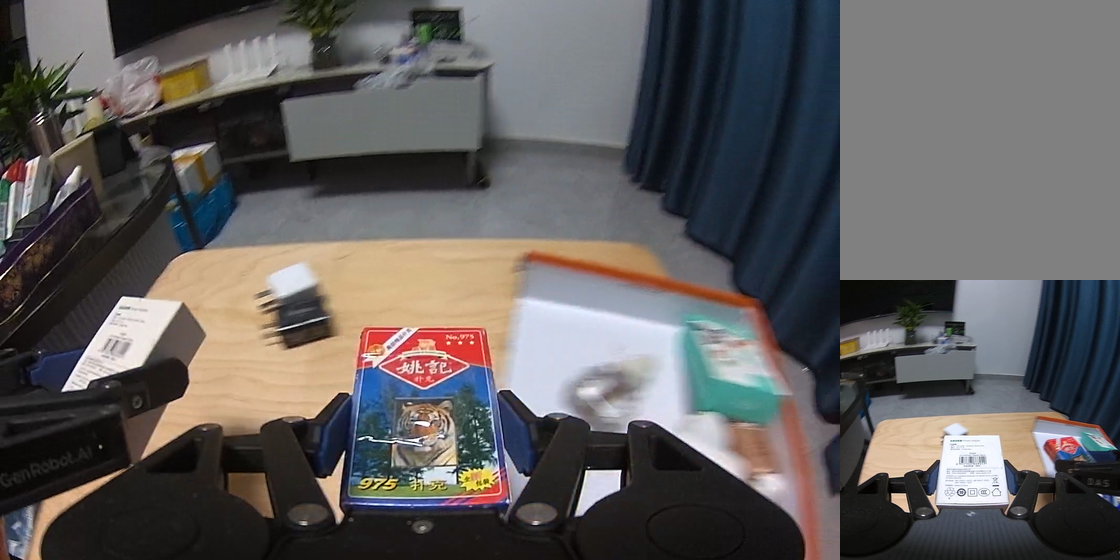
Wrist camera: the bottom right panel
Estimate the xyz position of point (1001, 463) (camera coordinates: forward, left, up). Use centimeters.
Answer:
(12.1, -1.7, -3.4)

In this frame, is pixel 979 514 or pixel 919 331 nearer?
pixel 979 514

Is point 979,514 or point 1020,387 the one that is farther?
point 1020,387

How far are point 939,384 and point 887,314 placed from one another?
799mm

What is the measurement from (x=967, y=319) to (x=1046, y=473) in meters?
1.365

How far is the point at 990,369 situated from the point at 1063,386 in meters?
0.724

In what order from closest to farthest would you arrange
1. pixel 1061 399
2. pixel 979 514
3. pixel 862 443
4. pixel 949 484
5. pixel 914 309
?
pixel 979 514 < pixel 949 484 < pixel 862 443 < pixel 914 309 < pixel 1061 399

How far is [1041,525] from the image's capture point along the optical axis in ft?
0.157

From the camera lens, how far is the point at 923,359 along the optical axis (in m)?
0.950

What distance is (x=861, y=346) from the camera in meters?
1.007

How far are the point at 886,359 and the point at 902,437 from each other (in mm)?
955

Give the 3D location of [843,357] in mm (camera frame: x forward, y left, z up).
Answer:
(826, 1013, 501)

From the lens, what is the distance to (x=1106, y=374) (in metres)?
0.777

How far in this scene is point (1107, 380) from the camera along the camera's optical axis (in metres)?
0.787

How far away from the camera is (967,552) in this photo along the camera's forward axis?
37 mm

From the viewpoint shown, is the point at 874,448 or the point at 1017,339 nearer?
the point at 874,448

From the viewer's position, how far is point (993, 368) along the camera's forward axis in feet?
5.118

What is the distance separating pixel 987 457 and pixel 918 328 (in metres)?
1.382

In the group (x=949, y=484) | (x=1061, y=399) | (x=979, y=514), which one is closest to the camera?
(x=979, y=514)

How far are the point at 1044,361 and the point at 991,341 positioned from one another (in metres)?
0.524

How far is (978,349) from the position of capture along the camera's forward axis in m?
1.403

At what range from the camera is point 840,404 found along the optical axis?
11.15 inches

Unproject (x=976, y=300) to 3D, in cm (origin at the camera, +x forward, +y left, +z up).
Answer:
(111.9, 1.3, 104.0)
